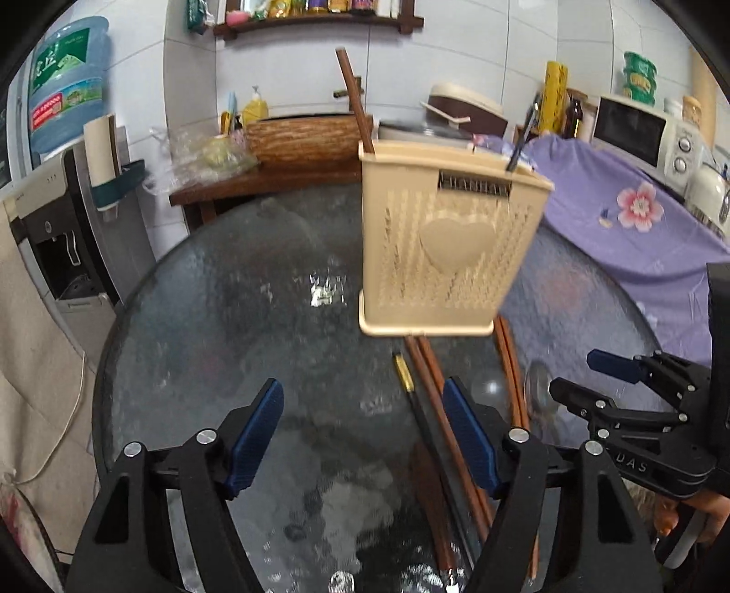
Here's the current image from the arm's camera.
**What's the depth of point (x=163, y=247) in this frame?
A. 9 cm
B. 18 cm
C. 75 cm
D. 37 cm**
C

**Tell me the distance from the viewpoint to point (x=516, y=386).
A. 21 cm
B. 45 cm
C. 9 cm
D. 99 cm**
A

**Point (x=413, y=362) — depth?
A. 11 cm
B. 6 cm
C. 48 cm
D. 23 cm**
D

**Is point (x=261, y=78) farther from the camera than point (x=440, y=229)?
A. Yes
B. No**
A

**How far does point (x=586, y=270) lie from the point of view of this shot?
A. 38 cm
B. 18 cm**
A

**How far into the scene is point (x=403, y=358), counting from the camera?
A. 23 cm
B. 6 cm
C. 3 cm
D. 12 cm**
A

